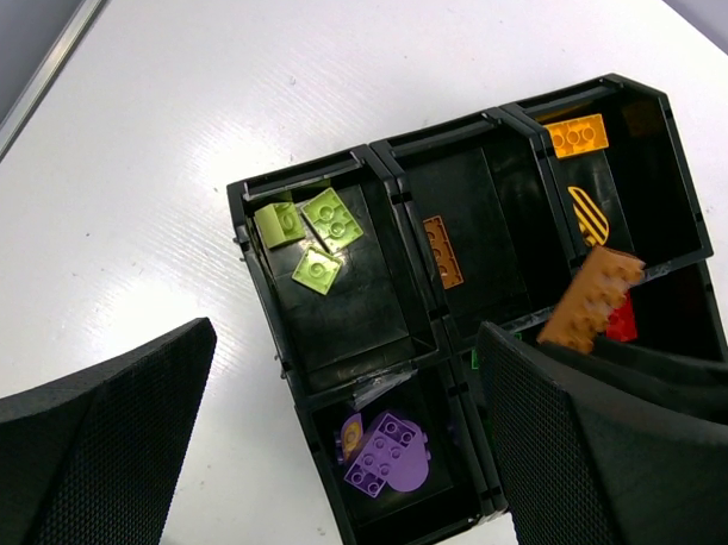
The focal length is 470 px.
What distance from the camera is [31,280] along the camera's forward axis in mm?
375

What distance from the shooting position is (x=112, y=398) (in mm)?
93

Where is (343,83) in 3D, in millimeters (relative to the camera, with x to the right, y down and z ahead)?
(-18, -167, 411)

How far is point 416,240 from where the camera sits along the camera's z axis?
344mm

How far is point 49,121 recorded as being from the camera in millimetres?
374

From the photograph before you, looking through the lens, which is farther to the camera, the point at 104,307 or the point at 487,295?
the point at 487,295

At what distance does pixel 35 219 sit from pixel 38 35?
0.496 ft

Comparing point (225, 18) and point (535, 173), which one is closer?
point (535, 173)

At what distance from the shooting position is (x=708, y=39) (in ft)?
1.542

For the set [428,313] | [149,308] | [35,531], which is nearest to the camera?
[35,531]

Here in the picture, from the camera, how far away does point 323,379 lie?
0.372m

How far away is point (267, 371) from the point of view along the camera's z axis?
0.408m

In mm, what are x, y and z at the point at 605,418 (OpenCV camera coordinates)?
(39, 23, 74)

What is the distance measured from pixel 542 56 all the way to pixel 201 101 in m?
0.317

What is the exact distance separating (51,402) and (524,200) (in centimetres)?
37.6

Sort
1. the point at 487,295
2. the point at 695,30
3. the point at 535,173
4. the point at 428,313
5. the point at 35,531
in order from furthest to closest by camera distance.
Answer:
1. the point at 695,30
2. the point at 487,295
3. the point at 535,173
4. the point at 428,313
5. the point at 35,531

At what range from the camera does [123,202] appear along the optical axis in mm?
385

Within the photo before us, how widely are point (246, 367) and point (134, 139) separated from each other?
0.700 feet

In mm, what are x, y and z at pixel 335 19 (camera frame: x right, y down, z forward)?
(-25, -223, 408)

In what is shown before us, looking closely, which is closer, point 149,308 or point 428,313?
point 428,313

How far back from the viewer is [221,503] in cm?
40.5

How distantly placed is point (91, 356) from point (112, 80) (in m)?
0.230

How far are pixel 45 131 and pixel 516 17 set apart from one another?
1.397ft
